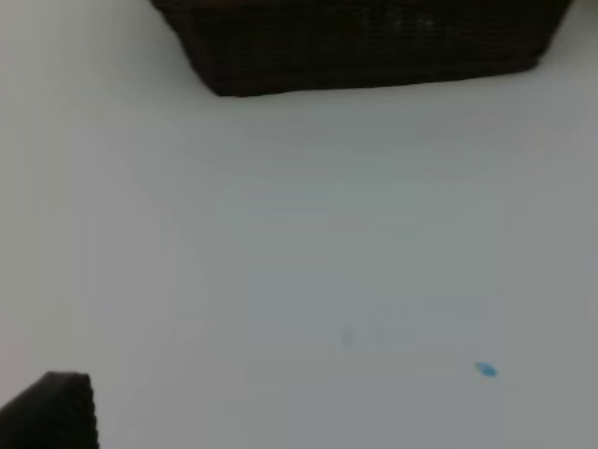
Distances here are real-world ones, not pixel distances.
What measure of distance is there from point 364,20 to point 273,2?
0.062 m

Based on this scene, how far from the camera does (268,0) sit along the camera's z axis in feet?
1.490

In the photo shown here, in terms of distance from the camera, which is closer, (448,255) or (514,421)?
(514,421)

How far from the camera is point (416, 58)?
0.522 metres

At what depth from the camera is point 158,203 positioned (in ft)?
1.611

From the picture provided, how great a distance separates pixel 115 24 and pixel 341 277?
27.0 cm

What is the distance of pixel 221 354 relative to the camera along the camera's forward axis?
430 millimetres

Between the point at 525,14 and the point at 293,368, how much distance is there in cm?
26.0

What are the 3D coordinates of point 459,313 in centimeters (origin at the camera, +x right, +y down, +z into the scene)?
(8.7, 4.8, 44.0)

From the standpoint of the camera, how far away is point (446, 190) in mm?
491

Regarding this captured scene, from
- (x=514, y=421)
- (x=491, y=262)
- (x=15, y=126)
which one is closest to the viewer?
(x=514, y=421)

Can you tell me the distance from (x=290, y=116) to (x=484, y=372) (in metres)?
0.211

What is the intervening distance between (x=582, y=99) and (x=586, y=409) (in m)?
0.223

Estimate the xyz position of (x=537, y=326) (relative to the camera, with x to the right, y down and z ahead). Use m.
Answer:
(0.128, 0.055, 0.434)

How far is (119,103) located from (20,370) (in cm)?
19.4

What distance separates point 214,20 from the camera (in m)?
0.472

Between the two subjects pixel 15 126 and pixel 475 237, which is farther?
pixel 15 126

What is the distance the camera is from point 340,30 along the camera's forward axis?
1.617 ft

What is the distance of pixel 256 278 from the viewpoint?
1.502 feet

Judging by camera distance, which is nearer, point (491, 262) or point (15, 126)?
point (491, 262)

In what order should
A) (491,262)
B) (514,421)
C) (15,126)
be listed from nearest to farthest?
(514,421) < (491,262) < (15,126)

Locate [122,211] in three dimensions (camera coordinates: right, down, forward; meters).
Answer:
(-0.105, -0.008, 0.488)

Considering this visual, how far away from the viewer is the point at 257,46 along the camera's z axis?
49.7 centimetres
